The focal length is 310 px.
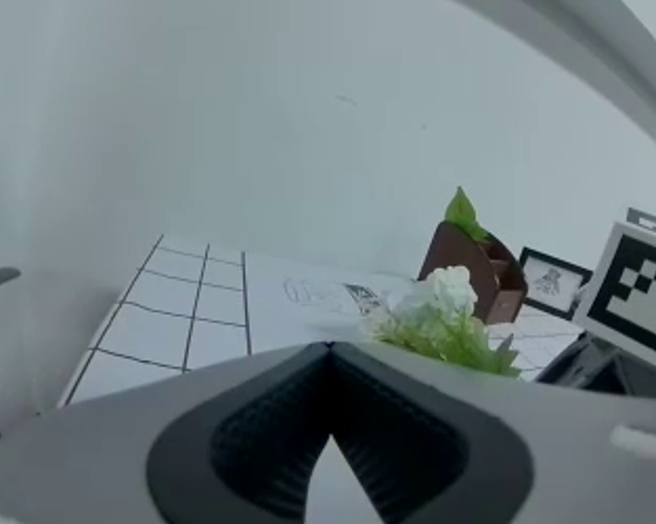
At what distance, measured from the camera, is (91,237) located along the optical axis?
52.4 cm

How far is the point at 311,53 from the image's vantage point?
473 millimetres

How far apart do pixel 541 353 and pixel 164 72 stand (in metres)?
0.741

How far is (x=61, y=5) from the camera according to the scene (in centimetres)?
33.2

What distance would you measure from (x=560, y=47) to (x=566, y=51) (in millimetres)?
26

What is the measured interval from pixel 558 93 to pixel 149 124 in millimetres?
910

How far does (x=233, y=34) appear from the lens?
43.5 centimetres

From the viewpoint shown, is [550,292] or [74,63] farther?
[550,292]

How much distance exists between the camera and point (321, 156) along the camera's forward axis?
0.552m

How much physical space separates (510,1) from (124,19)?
79.3cm

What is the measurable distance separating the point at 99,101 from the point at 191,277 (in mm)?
390

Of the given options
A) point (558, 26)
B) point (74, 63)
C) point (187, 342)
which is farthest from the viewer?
point (558, 26)

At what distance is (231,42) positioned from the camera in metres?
0.441

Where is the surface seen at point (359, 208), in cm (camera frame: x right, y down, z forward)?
(6.2, -10.3, 60.8)

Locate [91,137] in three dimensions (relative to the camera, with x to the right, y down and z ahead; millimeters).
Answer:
(-426, -203, 455)

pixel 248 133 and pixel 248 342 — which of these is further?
pixel 248 133

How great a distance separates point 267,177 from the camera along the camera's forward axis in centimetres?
54.8

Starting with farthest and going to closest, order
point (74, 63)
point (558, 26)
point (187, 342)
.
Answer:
point (558, 26) → point (74, 63) → point (187, 342)

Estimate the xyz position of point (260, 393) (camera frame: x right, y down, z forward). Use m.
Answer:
(-0.017, 0.034, 0.079)

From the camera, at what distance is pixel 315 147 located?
544 millimetres

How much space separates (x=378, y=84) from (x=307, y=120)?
0.500 ft

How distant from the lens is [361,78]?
0.508 m
